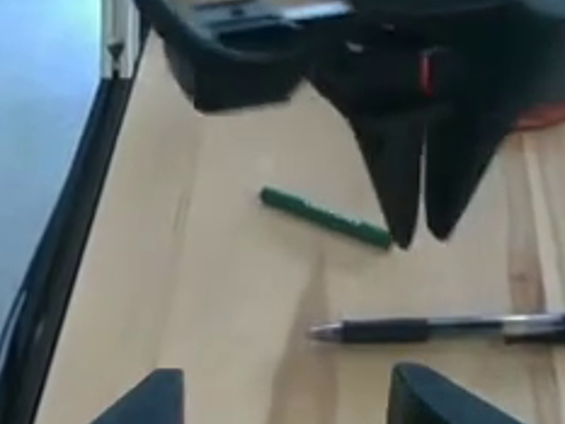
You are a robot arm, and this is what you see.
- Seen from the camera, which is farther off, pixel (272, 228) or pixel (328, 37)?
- It would be pixel (272, 228).
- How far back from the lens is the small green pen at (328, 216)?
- The depth is 15.8 in.
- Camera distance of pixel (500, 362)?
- Pixel (500, 362) sits about 13.8 in away.
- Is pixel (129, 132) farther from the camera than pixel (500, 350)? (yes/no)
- Yes.
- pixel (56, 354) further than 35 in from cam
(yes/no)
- No.
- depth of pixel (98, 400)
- Estimated at 13.3 in.
